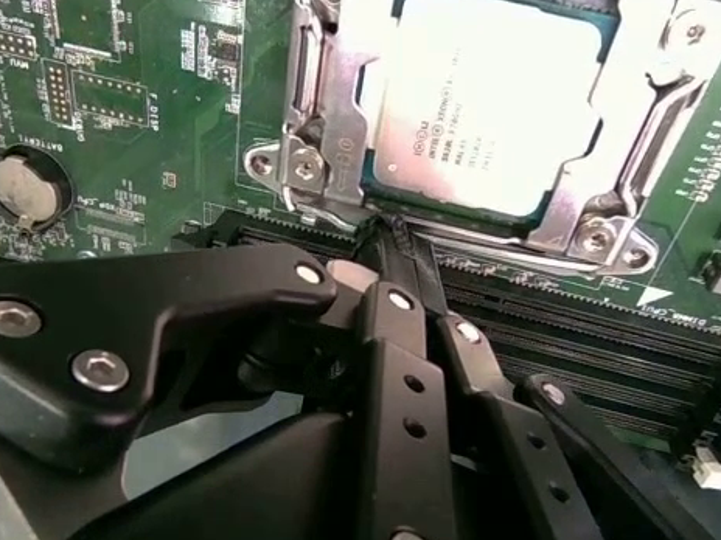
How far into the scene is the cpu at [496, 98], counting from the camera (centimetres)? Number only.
12.9
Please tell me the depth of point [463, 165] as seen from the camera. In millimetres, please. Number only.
139
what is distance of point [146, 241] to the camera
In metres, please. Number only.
0.180
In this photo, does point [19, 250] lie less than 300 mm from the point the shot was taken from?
yes
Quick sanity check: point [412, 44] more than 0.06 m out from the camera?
yes
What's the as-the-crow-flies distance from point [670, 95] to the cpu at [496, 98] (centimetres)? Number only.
3.4
